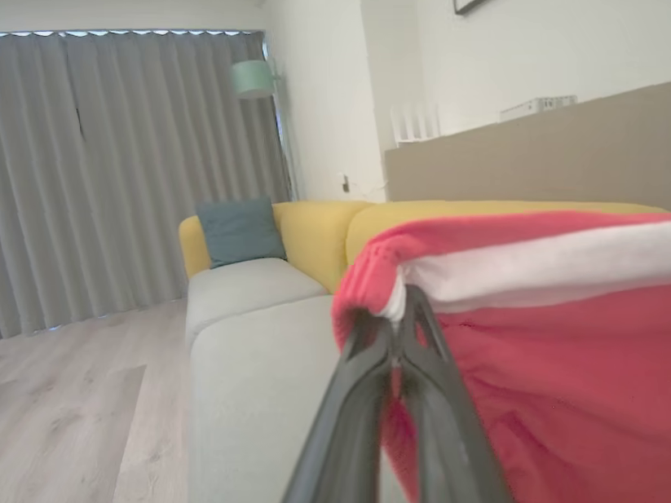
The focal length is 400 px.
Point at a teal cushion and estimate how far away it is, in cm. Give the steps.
Location: (242, 238)
Endpoints: (205, 236), (276, 227)
Size in pixels = sqrt((276 - 205)**2 + (236 - 227)**2) = 72 px
Actual size ~ 43.6 cm
Depth = focal length * actual size / size in pixels = 400 * 43.6 / 72 = 242.2 cm
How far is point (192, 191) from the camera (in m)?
3.264
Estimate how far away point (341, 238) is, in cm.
162.1
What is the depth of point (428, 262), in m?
0.107
